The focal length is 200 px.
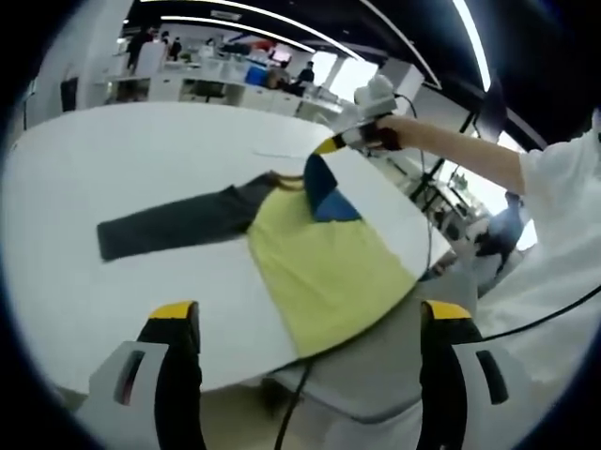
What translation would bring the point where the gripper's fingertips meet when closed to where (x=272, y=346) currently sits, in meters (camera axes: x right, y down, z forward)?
(-0.047, 0.127, 0.110)

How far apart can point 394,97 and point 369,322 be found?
42.0 centimetres

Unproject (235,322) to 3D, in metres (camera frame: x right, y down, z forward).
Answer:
(-0.103, 0.144, 0.239)

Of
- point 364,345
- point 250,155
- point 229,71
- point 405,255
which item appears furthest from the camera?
point 229,71

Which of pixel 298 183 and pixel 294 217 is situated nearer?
pixel 294 217

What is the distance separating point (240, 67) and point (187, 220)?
2455 millimetres

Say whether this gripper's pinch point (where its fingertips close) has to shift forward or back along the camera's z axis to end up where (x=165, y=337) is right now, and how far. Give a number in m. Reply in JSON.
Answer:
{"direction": "back", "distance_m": 0.064}

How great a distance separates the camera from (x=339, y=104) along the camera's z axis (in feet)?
14.103

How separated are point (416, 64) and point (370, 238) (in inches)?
194.47

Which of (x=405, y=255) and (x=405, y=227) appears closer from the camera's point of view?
(x=405, y=255)

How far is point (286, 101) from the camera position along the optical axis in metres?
2.312

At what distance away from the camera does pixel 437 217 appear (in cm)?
213.2

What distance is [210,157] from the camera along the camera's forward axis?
0.504m

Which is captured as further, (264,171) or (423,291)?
(264,171)

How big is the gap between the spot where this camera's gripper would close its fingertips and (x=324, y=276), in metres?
0.253

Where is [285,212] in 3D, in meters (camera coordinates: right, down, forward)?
(-0.052, -0.017, 0.457)

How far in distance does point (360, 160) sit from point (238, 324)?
1.030 m

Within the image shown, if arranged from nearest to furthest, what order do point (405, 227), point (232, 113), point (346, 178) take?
point (405, 227), point (346, 178), point (232, 113)

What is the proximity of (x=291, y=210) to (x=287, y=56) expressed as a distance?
559.1 cm

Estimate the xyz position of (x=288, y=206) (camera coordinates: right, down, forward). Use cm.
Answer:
(-4.7, -3.1, 47.8)

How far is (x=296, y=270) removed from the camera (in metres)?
0.351

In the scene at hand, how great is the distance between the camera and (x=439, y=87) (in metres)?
3.321

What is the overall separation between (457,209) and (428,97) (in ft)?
16.294

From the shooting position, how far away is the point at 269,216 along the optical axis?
42.6cm

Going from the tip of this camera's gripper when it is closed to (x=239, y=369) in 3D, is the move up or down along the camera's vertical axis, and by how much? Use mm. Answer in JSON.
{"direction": "down", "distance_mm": 143}

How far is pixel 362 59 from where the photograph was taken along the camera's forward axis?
477.3 cm

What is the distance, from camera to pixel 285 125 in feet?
3.342
